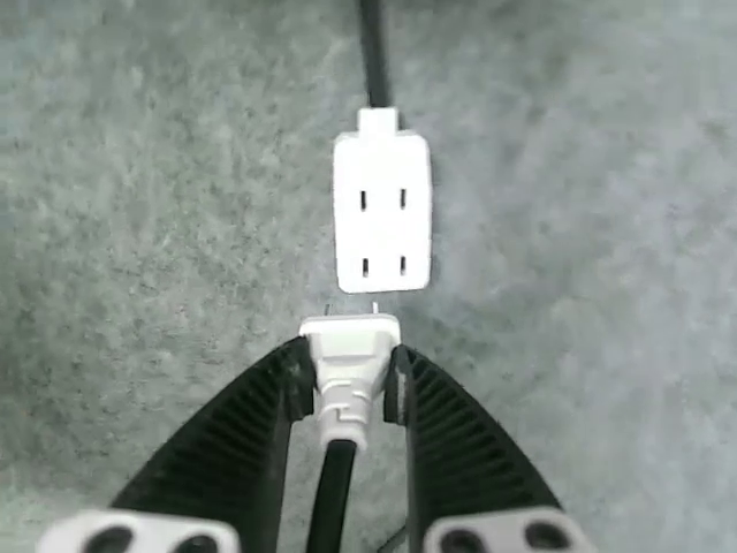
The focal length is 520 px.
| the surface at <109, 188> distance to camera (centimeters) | 16 |
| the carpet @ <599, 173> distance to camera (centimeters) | 17 |
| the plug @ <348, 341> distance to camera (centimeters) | 13 |
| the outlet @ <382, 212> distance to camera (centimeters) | 15 |
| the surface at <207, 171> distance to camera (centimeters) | 16 |
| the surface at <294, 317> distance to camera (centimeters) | 19 |
